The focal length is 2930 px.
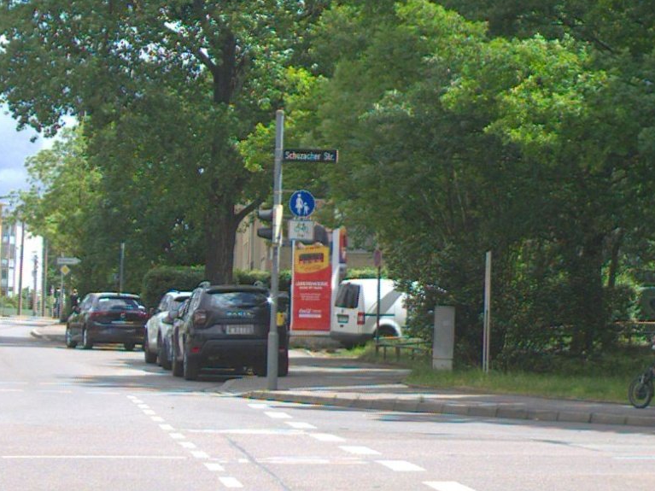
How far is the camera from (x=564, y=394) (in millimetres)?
40345

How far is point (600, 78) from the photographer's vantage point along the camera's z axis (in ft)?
139

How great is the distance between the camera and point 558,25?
48.5 meters

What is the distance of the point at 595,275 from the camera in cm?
4902

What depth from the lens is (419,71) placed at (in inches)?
1956

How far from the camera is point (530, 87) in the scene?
143 ft

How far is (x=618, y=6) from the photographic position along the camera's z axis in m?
44.8

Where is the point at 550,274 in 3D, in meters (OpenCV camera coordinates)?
(3.63, 0.47, 47.88)

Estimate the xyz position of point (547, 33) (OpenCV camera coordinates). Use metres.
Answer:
(3.44, -3.29, 45.94)

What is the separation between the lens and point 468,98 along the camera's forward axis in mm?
43552

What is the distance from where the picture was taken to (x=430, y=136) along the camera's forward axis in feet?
148
